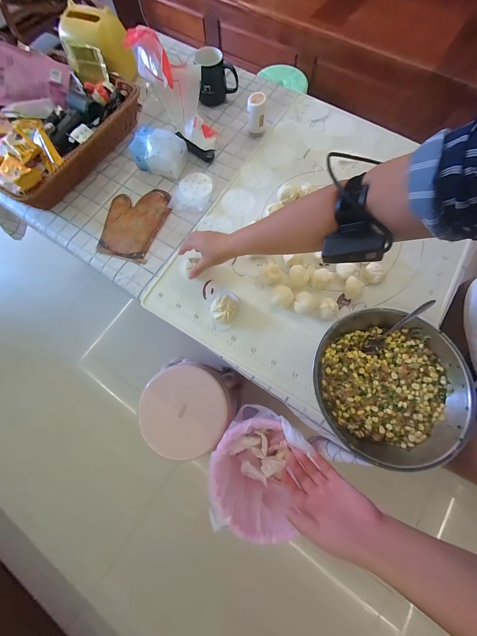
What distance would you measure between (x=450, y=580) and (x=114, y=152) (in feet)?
3.337

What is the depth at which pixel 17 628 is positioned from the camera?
682mm

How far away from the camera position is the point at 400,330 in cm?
44.7

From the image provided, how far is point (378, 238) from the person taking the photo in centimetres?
26.6

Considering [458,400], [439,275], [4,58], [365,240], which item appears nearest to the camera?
[365,240]

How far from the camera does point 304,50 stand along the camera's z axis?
3.316 feet

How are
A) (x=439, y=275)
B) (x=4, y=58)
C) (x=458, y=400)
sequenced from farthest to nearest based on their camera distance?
1. (x=4, y=58)
2. (x=439, y=275)
3. (x=458, y=400)

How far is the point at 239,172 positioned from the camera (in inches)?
23.77

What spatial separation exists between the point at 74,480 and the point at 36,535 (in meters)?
0.225

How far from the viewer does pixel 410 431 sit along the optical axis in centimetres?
39.9

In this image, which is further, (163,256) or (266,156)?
(266,156)

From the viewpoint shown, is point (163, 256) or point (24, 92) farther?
point (24, 92)

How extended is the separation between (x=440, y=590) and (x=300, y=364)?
1.022 feet

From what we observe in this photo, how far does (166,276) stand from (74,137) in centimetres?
43.9

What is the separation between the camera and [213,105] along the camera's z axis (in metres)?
0.681

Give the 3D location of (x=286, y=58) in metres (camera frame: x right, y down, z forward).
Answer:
(0.231, -1.258, 1.079)

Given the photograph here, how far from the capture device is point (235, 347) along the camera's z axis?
1.589 feet

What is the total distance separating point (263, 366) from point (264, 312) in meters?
0.119

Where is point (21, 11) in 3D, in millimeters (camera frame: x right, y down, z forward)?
(-1057, -1496, 1089)

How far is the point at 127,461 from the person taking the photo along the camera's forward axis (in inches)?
49.02

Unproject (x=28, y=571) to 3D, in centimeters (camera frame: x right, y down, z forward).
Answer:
(-73.1, 88.2, 77.5)

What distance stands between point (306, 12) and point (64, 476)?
8.364 ft
